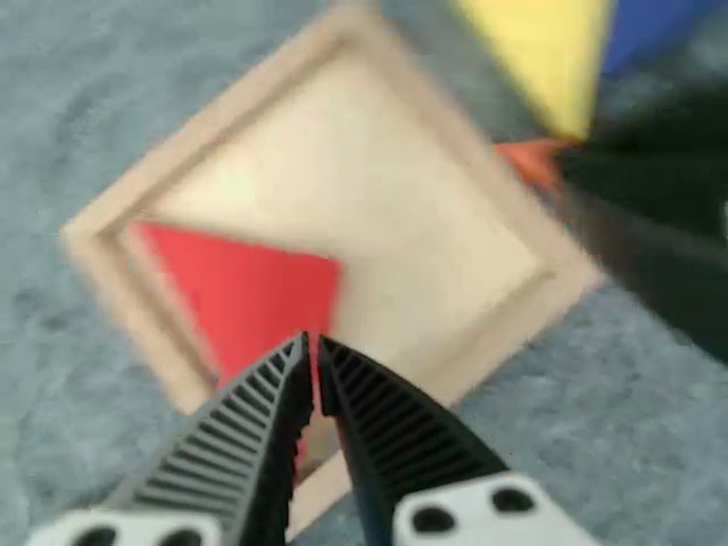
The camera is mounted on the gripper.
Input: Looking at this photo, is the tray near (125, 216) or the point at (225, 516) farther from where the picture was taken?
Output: the tray near (125, 216)
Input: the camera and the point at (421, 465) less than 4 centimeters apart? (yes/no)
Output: no
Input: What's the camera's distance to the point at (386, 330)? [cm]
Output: 15.4 centimeters
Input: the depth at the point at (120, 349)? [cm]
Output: 15.7 centimeters
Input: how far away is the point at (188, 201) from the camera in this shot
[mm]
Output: 153 millimeters
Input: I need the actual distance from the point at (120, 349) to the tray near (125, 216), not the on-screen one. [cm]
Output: 4.0 centimeters
